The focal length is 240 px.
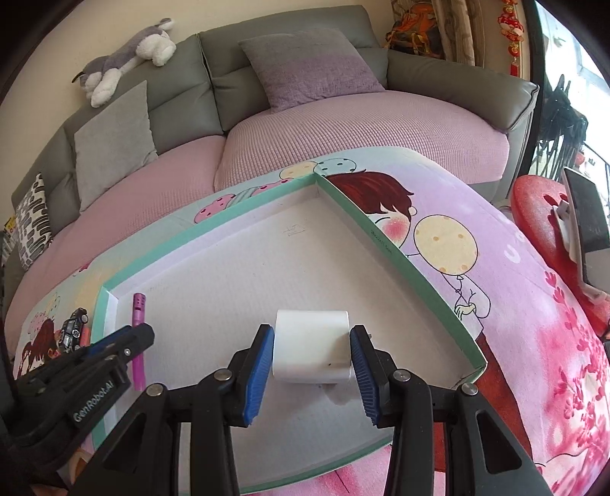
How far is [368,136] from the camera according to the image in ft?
1.257

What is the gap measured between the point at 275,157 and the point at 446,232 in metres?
0.324

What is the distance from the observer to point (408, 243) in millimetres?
182

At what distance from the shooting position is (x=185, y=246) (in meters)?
0.224

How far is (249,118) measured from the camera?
672 millimetres

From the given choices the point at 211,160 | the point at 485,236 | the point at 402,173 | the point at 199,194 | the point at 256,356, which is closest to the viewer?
the point at 256,356

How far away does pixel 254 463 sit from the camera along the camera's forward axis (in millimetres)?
107

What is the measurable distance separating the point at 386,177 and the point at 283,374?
0.233 metres

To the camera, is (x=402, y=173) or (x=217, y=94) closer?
(x=402, y=173)

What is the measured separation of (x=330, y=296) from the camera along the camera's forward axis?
17.1 cm

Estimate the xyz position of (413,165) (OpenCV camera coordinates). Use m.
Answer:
(0.135, -0.135, 0.263)

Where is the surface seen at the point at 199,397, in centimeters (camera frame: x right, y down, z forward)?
(-3.7, 4.2, 6.3)

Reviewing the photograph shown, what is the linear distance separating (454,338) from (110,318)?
32.8 cm

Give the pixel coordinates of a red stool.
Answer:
(541, 214)

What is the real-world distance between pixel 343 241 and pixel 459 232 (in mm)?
107

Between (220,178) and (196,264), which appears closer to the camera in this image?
(196,264)

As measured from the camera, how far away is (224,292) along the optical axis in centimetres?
19.3

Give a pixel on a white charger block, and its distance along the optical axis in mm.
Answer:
[311, 349], 116 mm

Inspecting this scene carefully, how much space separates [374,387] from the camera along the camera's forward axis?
72mm
